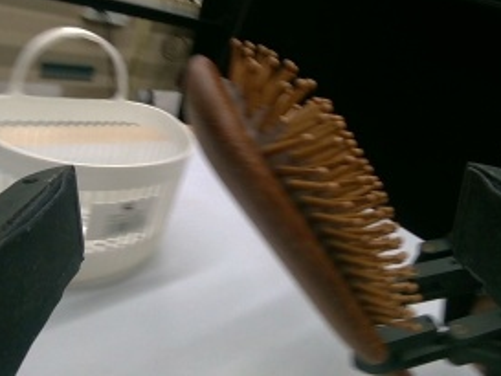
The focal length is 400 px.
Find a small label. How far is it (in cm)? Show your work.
Position in the image: (116, 219)
Edge pixels: (90, 222), (147, 215)
Apparent size = √((147 - 90)² + (222 - 215)²) = 57 px
Real size ≈ 4.0 cm
Distance = focal length × real size / apparent size = 400 × 4.0 / 57 = 28.1 cm
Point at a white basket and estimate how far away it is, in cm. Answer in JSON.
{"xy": [114, 136], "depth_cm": 35.8}
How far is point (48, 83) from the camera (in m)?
1.50
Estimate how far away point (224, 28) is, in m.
1.49
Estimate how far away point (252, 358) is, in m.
0.27
